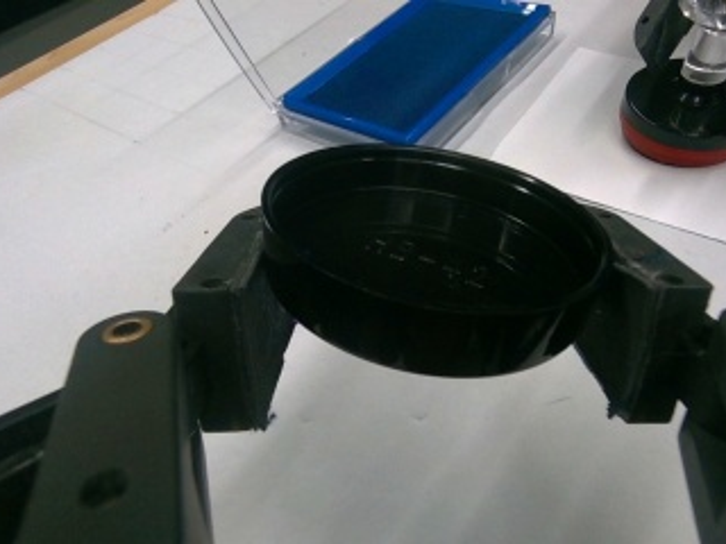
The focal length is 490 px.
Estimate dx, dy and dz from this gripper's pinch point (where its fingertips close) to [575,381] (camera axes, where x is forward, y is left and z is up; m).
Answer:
(0.037, -0.052, -0.038)

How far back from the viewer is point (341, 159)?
102 mm

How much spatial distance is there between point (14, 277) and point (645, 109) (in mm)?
278

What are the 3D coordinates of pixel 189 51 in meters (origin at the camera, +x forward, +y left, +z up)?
(0.357, 0.122, 0.157)

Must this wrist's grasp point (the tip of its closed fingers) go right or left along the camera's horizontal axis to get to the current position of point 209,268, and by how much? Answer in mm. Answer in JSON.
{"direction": "left", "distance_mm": 36}

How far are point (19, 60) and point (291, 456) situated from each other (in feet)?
5.655

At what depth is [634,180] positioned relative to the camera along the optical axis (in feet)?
0.625

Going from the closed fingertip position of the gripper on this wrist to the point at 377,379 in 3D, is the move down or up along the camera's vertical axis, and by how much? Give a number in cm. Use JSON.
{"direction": "down", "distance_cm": 3.9}

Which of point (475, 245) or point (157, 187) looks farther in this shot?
point (157, 187)

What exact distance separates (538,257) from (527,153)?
0.134 metres

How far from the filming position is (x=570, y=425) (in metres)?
0.137

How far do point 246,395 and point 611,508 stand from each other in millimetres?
103

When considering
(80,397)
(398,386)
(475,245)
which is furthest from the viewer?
(398,386)

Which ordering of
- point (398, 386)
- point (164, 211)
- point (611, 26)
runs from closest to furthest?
point (398, 386)
point (164, 211)
point (611, 26)

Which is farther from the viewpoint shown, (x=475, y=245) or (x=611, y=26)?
(x=611, y=26)

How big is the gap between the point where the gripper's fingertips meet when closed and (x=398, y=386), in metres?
0.064

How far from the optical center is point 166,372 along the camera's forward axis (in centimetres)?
6.2

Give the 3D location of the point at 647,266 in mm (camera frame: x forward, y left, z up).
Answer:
(75, -45, 1)

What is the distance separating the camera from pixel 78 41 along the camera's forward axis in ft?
1.517

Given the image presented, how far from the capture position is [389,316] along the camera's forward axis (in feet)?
0.211

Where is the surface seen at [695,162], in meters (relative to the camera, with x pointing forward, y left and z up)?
(0.184, -0.131, 0.043)

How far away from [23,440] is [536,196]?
0.306 feet

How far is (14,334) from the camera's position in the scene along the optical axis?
8.16 inches

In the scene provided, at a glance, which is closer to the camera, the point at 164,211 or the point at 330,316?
the point at 330,316

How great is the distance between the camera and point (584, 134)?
0.214 metres

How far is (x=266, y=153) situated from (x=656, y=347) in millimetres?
219

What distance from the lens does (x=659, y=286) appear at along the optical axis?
69mm
